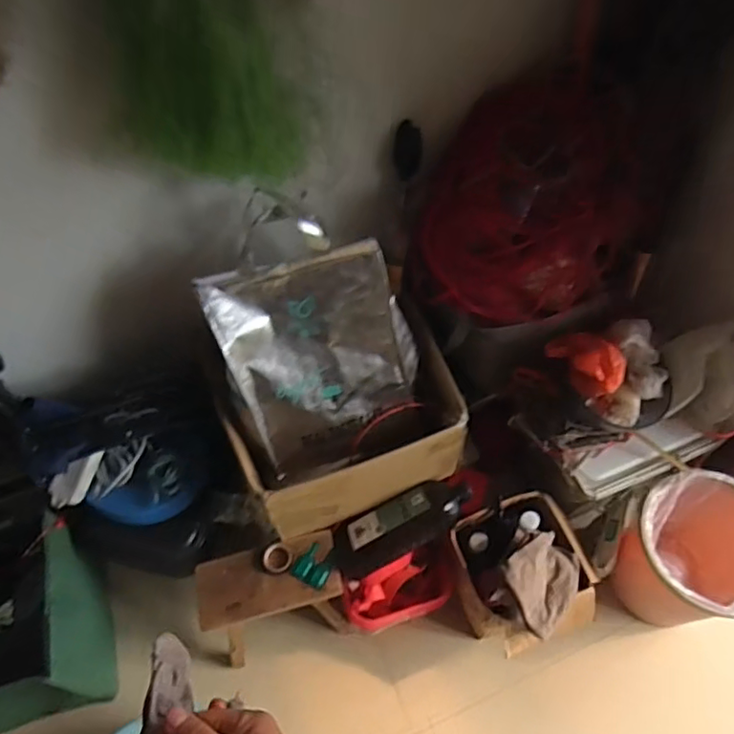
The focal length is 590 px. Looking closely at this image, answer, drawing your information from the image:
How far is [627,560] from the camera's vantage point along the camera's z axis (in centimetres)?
119.7

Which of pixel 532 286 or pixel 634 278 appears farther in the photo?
pixel 634 278

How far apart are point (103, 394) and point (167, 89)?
0.590m

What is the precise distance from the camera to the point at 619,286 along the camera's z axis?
41.66 inches

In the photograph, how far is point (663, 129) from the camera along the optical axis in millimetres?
885

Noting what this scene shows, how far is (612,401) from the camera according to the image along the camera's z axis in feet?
3.332

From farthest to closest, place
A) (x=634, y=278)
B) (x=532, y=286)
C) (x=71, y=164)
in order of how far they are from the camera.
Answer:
(x=634, y=278)
(x=532, y=286)
(x=71, y=164)

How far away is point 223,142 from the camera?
694 mm

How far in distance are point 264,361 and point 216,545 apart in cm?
45.3

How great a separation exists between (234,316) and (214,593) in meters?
0.496

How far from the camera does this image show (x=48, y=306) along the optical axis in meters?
1.050

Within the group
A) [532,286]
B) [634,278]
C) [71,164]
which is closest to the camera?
[71,164]

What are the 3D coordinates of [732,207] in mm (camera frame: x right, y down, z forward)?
(592, -258, 954)

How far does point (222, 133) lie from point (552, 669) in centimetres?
113.0

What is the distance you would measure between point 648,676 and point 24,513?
1214 mm

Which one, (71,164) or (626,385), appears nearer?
(71,164)

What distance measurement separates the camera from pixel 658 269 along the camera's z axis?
1.078 m

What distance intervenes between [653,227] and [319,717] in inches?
43.35

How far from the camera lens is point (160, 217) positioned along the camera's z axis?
943 mm

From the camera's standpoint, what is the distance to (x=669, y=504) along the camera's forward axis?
1060mm

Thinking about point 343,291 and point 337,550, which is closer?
point 343,291

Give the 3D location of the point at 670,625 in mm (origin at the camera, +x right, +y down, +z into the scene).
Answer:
(594, 506, 1152)

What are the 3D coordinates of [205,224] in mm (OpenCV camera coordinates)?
(-266, -236, 972)
